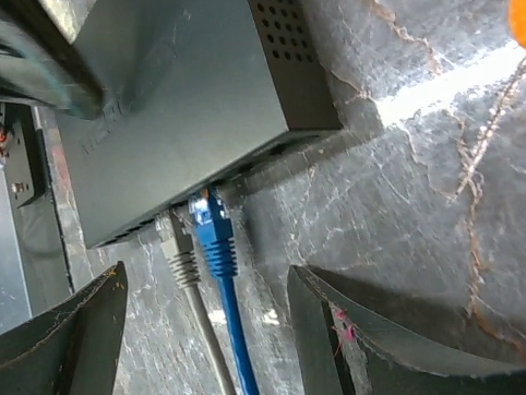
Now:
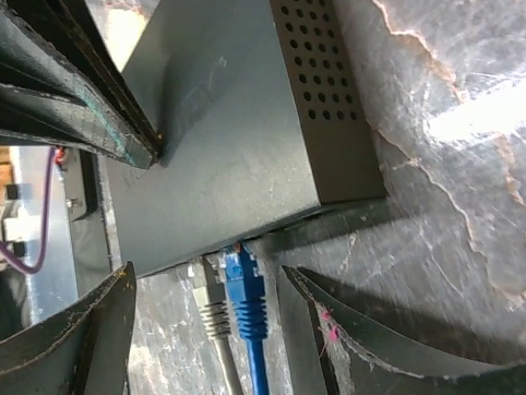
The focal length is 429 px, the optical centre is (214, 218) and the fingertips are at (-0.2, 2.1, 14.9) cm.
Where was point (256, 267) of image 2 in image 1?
[223, 211]
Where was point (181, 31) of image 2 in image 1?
out of view
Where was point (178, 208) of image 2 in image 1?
[145, 163]
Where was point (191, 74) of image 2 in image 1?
[153, 31]
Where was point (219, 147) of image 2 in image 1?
[187, 97]
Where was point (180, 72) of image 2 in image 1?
[140, 32]
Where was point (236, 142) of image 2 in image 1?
[204, 90]
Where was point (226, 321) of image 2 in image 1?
[195, 269]
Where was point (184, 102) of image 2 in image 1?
[147, 58]
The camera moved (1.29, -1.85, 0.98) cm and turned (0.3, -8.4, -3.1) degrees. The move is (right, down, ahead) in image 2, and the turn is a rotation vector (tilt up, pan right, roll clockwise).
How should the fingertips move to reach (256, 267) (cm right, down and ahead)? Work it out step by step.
Match in image 1: (223, 211)
Lens distortion: small
With the camera's turn undone = (223, 211) rotated by (-0.3, 8.4, 3.1) degrees = (287, 215)
Shift in y = 215 − 267 = -52 px
Pixels from centre = 215 − 218 = -3 px
Depth = (focal length × move down − pixels from centre × move ahead) ÷ shift = (429 × (-1.85) − (-3) × 0.98) ÷ (-52) = (-793.65 − (-2.94)) ÷ (-52) = -790.71 ÷ (-52) = 15.2 cm
Right of the camera = (x − centre x) × depth ÷ focal length = (256 − 214) × 15.2 ÷ 429 = 1.5 cm
Down from the camera = (y − centre y) × depth ÷ focal length = (267 − 218) × 15.2 ÷ 429 = 1.7 cm
Offset = (right, down, depth) − fingertips = (1.5, 1.7, 15.2) − (-0.2, 2.1, 14.9) = (1.7, -0.4, 0.3) cm
Between the fingers? yes
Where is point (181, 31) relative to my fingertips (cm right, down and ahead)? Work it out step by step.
Match in image 1: out of view, so can't triangulate
Depth ≈ 15.3 cm
Right of the camera = (x − centre x) × depth ÷ focal length = (181 − 214) × 15.3 ÷ 429 = -1.2 cm
Down from the camera = (y − centre y) × depth ÷ focal length = (31 − 218) × 15.3 ÷ 429 = -6.7 cm
Offset = (right, down, depth) − fingertips = (-1.2, -6.7, 15.3) − (-0.2, 2.1, 14.9) = (-1.0, -8.8, 0.4) cm
Between the fingers? no
